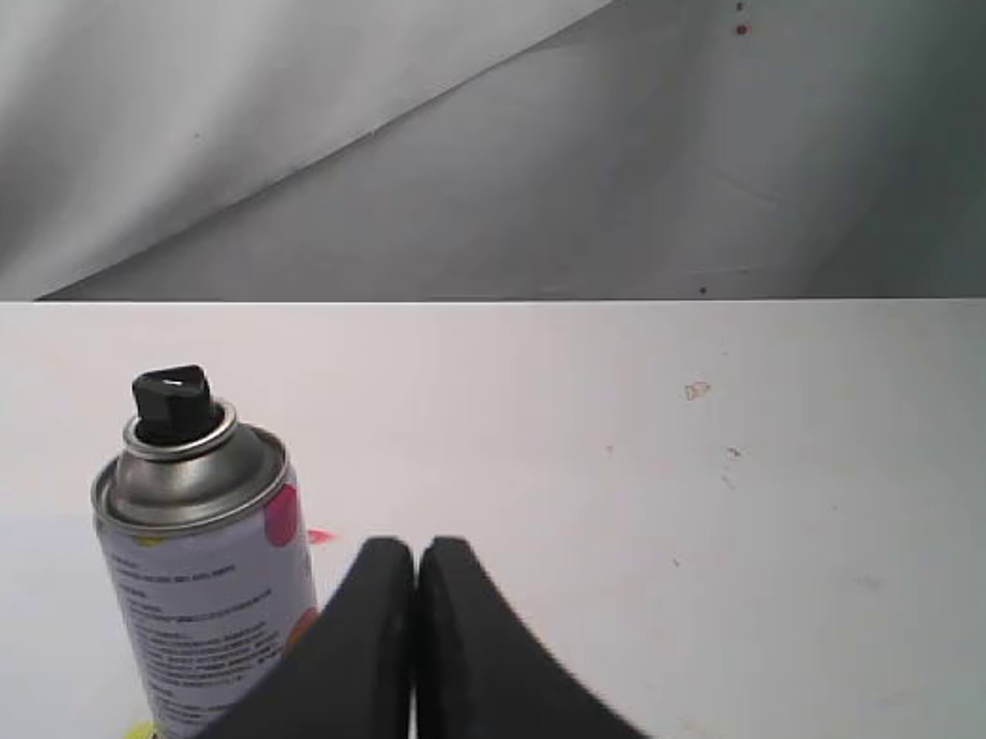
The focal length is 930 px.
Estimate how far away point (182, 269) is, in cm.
103.9
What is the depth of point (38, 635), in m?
0.412
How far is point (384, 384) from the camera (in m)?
0.592
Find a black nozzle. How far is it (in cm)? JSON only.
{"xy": [180, 412], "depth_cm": 26.1}
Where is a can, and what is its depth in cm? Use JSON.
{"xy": [197, 505], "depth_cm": 25.9}
